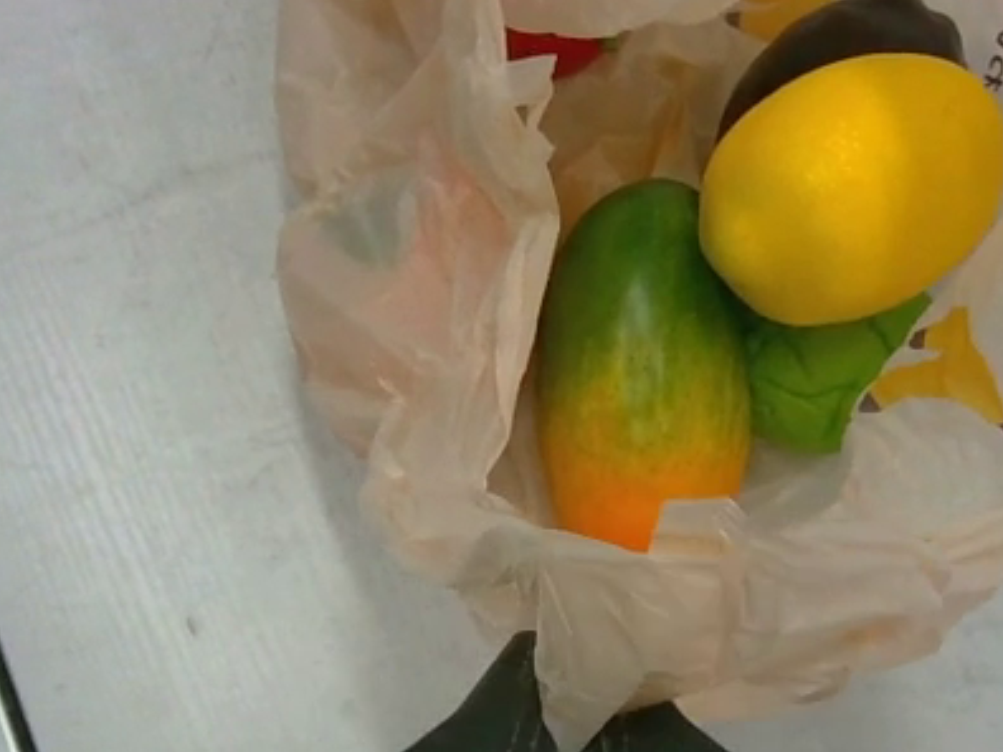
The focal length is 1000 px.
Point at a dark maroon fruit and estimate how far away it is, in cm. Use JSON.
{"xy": [847, 31], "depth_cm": 25.9}
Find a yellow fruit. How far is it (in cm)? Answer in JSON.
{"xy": [857, 186], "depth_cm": 23.3}
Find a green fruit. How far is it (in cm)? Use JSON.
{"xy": [819, 378], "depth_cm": 27.4}
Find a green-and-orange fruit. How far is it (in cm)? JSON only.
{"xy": [642, 393], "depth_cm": 26.3}
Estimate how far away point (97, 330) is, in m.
0.330
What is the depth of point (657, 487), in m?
0.265
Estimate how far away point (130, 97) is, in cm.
34.3
